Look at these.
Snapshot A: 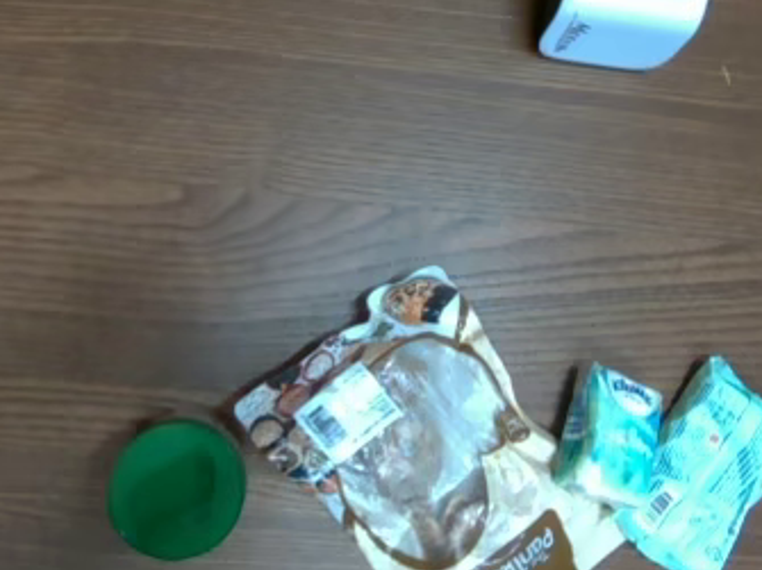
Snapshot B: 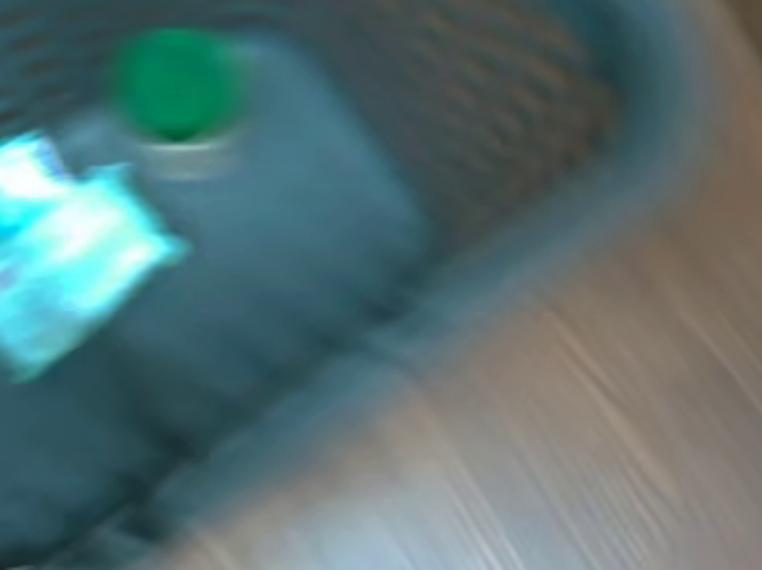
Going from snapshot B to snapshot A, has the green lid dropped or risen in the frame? Dropped.
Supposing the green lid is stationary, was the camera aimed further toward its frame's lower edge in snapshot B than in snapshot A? Yes.
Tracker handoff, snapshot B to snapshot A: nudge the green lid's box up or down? Down.
